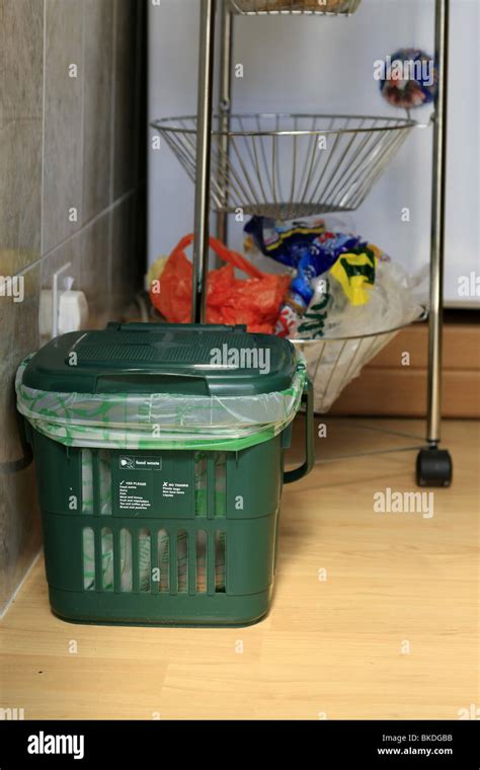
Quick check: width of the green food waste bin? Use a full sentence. The width of the green food waste bin is 0.25 meters.
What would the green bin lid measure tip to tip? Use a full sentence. End to end, the green bin lid spans about 0.23 meters.
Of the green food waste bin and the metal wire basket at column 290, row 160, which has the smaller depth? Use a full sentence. Of the green food waste bin and the metal wire basket at column 290, row 160, the shallower in depth is the green food waste bin.
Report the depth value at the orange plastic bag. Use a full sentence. The orange plastic bag appears at a camera distance of 1.81 meters.
